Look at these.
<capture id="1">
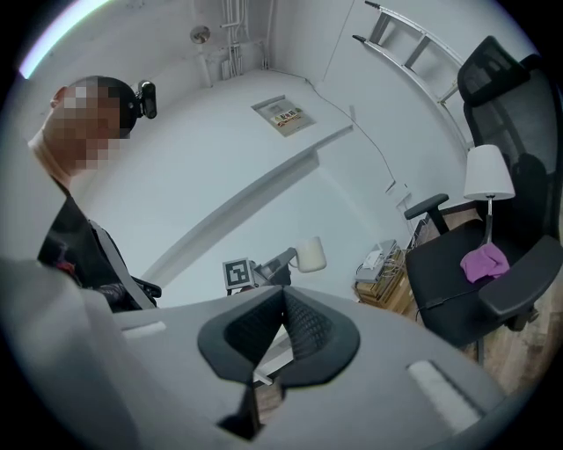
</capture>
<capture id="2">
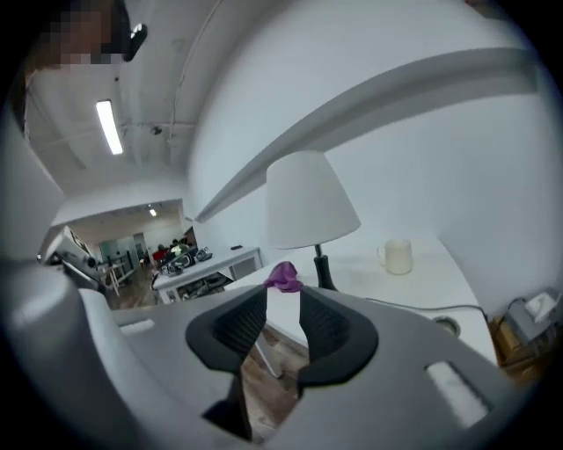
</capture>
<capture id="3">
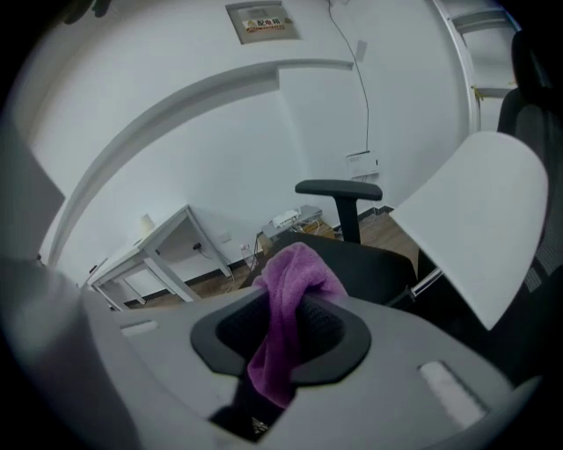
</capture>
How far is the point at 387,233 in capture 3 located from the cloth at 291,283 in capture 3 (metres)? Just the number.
1.271

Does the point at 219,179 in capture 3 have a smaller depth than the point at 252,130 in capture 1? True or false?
True.

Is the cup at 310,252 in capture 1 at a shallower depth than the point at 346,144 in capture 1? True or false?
True.

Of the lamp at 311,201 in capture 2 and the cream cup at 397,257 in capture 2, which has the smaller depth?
lamp

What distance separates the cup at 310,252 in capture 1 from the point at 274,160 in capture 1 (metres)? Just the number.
0.868

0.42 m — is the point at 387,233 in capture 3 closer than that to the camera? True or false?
False.

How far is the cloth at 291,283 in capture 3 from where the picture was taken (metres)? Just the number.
0.092

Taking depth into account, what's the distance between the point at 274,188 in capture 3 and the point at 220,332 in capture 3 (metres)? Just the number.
1.027

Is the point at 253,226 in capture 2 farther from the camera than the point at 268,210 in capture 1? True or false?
True.

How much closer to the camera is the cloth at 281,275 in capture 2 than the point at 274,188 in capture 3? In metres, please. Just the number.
0.577

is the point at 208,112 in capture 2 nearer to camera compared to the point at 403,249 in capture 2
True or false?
False.

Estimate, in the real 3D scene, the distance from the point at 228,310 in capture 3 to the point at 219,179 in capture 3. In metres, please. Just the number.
0.999

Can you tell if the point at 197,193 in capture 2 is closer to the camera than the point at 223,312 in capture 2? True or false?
False.

